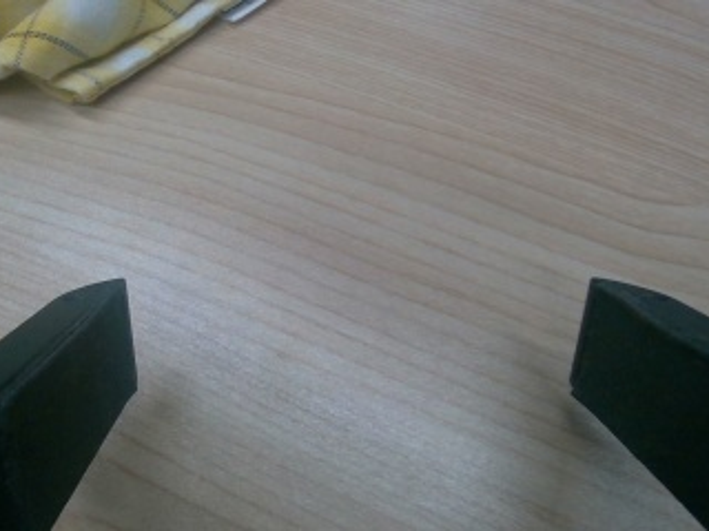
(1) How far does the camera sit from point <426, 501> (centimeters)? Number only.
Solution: 9.5
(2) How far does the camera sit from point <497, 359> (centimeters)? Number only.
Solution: 11.0
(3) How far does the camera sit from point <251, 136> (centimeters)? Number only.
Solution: 13.8
